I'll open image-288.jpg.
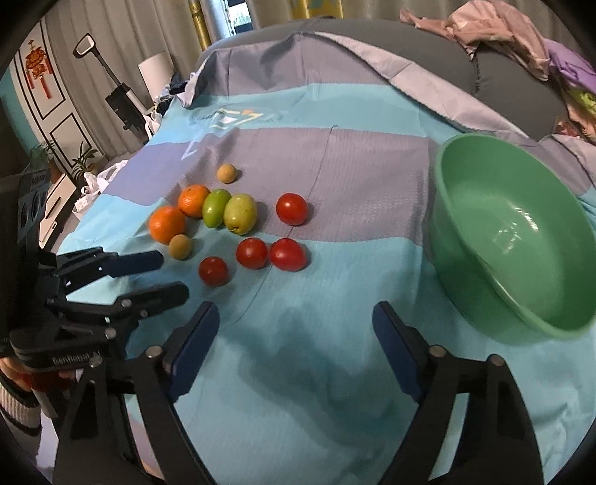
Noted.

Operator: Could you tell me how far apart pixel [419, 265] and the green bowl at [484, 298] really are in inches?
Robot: Estimated: 2.3 inches.
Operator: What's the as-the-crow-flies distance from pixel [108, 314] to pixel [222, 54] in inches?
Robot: Close to 25.5 inches.
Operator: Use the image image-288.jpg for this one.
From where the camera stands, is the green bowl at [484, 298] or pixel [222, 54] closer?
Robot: Should be the green bowl at [484, 298].
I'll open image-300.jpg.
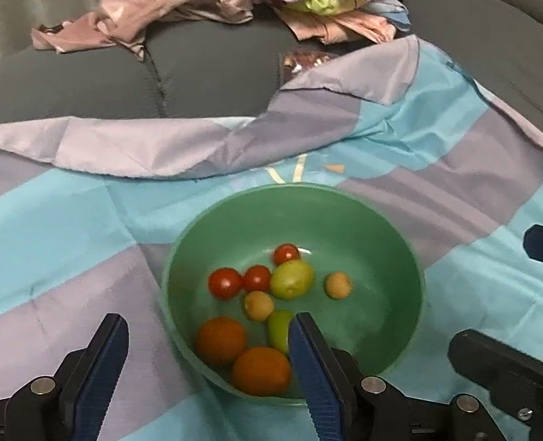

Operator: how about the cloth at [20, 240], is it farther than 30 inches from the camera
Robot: no
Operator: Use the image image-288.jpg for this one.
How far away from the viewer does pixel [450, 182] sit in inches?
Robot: I'd say 7.3 inches.
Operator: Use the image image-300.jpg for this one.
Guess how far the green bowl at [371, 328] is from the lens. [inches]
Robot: The camera is 11.6 inches from the green bowl at [371, 328].
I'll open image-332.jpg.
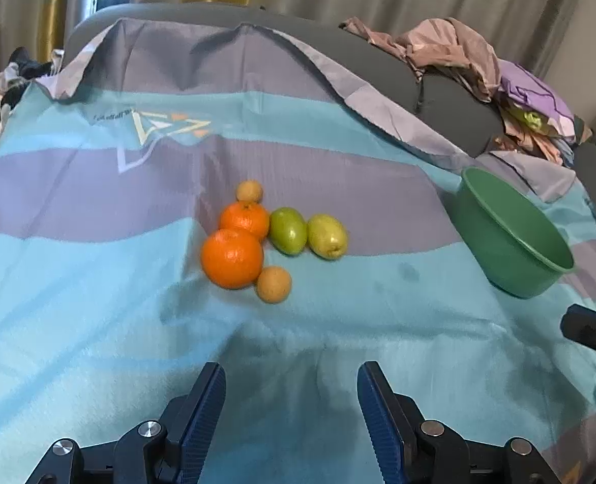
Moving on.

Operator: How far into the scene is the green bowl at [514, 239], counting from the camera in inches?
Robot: The depth is 10.9 inches.
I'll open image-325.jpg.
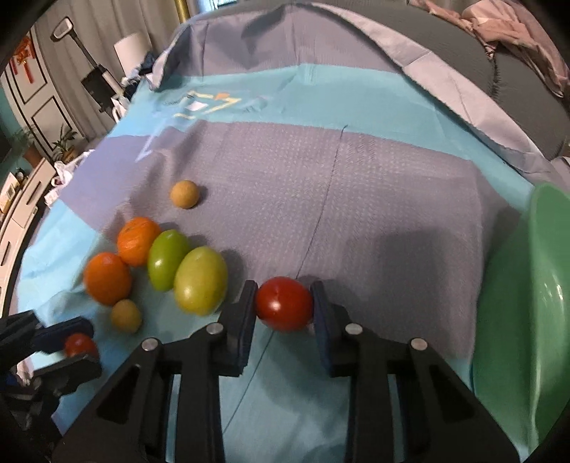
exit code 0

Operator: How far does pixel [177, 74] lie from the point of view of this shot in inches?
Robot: Somewhere near 15.0 inches.
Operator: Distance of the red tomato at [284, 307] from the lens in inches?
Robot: 3.8 inches from the camera.
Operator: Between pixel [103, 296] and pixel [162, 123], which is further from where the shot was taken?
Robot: Pixel [162, 123], I'd say.
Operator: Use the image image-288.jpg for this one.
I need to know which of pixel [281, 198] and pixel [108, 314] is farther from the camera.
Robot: Pixel [281, 198] is deeper.
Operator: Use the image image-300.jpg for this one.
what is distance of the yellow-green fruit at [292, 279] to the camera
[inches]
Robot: The yellow-green fruit at [292, 279] sits about 12.0 inches away.
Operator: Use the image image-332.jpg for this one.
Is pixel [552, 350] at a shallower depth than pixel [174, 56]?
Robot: yes
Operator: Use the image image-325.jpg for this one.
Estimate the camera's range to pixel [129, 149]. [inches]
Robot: About 10.4 inches from the camera.
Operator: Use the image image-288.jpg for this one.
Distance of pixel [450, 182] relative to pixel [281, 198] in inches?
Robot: approx 6.7 inches
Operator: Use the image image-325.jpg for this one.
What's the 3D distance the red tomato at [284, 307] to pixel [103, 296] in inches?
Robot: I get 5.6 inches.
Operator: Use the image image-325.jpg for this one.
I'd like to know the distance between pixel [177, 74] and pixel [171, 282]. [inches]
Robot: The distance is about 20.7 inches.
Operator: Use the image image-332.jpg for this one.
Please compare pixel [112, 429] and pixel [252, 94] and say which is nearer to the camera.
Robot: Pixel [112, 429] is nearer the lens.
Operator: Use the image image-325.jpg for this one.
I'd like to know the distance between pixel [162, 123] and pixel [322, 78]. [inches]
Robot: About 10.9 inches, straight-line.
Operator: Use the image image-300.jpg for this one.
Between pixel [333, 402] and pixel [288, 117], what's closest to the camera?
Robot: The closer one is pixel [333, 402].
